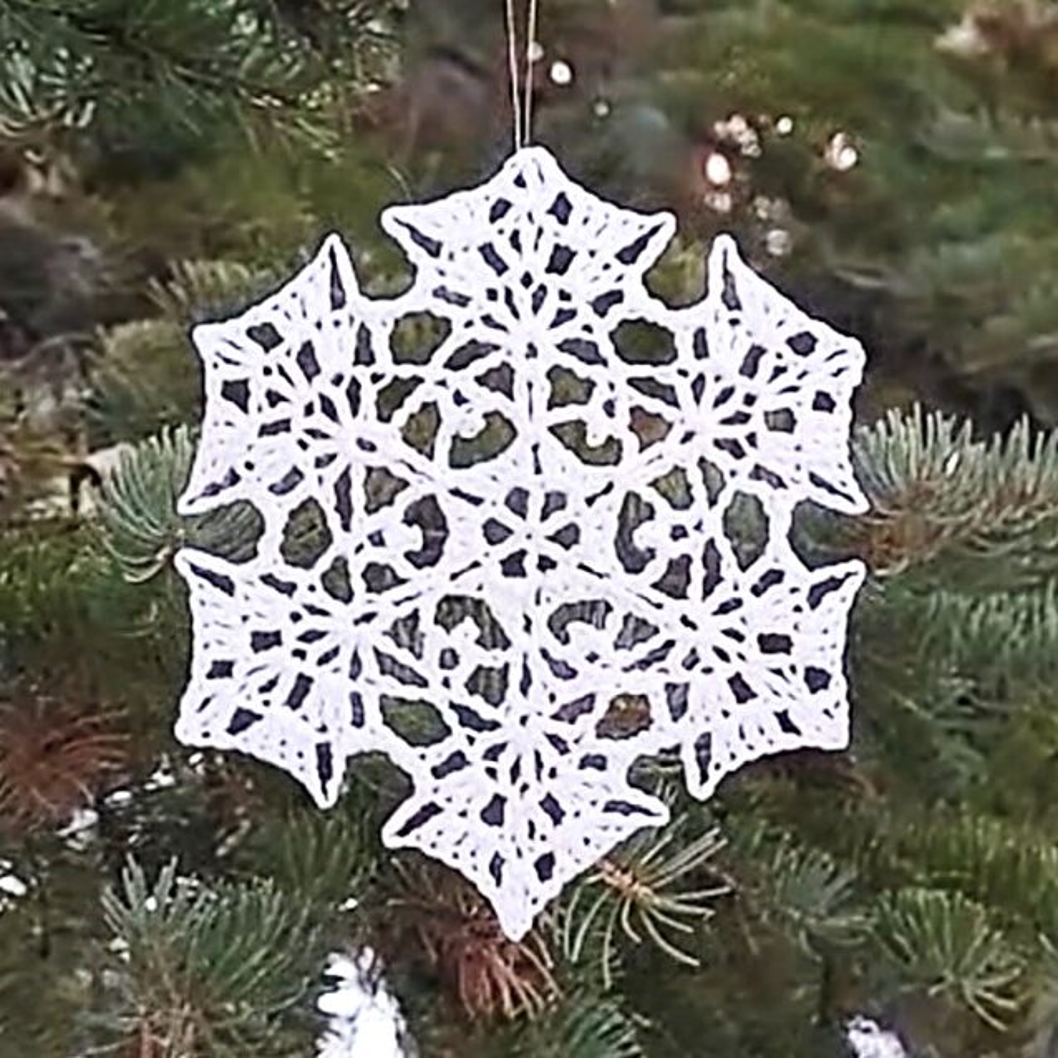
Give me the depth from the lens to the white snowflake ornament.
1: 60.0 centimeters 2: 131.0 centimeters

1

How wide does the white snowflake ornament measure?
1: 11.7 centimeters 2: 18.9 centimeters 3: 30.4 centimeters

1

